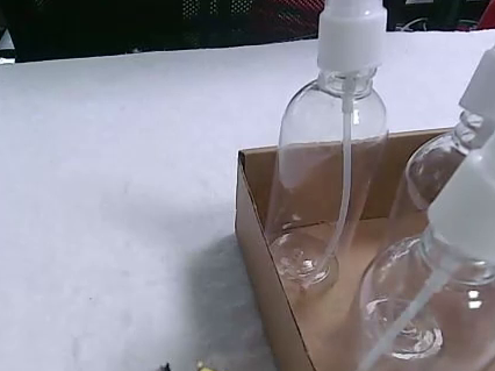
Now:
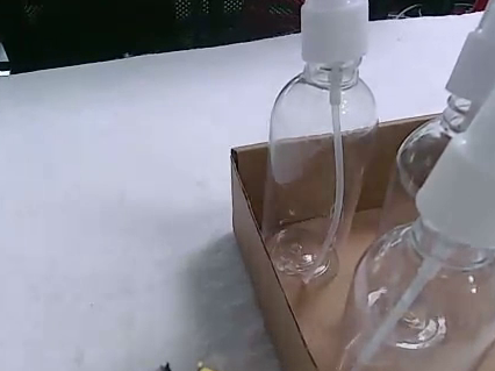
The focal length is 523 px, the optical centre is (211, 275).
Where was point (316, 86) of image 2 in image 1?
[330, 94]
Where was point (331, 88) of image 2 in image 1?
[344, 97]
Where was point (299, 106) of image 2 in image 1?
[311, 112]
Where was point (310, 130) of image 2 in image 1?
[321, 137]
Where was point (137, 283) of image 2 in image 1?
[137, 279]
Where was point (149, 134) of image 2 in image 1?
[155, 131]
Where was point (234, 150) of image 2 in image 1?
[241, 152]
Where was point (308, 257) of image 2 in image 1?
[308, 263]
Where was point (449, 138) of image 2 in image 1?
[461, 154]
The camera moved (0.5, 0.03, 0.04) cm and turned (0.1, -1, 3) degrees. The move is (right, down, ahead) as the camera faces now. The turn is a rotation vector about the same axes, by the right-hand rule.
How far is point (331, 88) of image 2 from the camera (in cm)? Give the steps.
In image 1: (344, 97)
Lens distortion: small
Corrected for the turn = (344, 97) rotated by (-0.1, 1, -3) degrees = (344, 90)
Disparity in x = 344 - 331 = 13 px
Pixels from centre = 344 - 211 = 133 px
Depth = (focal length * move right - pixels from centre * move ahead) / disparity = (523 * 0.5 - 133 * 0.04) / 13 = (261.5 - 5.32) / 13 = 256.18 / 13 = 19.7 cm
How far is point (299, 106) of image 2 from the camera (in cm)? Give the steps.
In image 1: (311, 112)
Lens distortion: small
Corrected for the turn = (311, 112) rotated by (-0.1, 1, -3) degrees = (312, 107)
Disparity in x = 312 - 299 = 13 px
Pixels from centre = 312 - 211 = 101 px
Depth = (focal length * move right - pixels from centre * move ahead) / disparity = (523 * 0.5 - 101 * 0.04) / 13 = (261.5 - 4.04) / 13 = 257.46 / 13 = 19.8 cm
